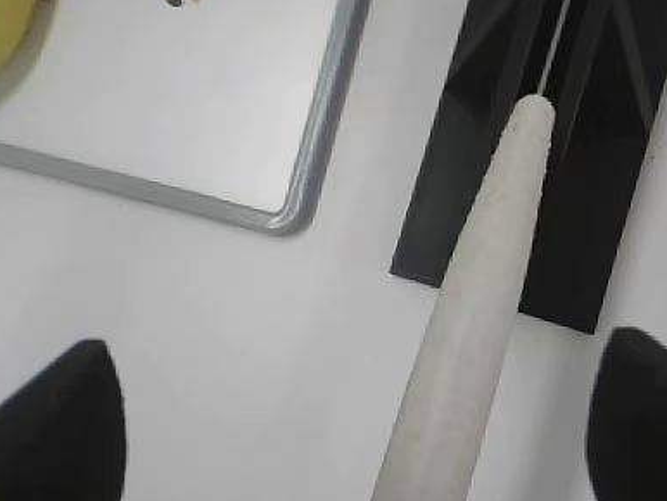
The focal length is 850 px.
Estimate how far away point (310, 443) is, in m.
0.324
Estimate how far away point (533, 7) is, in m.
0.199
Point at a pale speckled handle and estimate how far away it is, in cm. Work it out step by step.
Location: (424, 482)
Edge pixels: (414, 368), (494, 392)
Apparent size = sqrt((494 - 414)**2 + (392 - 368)**2) = 84 px
Real size ~ 1.8 cm
Depth = focal length * real size / apparent size = 850 * 1.8 / 84 = 18.2 cm
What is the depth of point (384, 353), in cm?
32.3
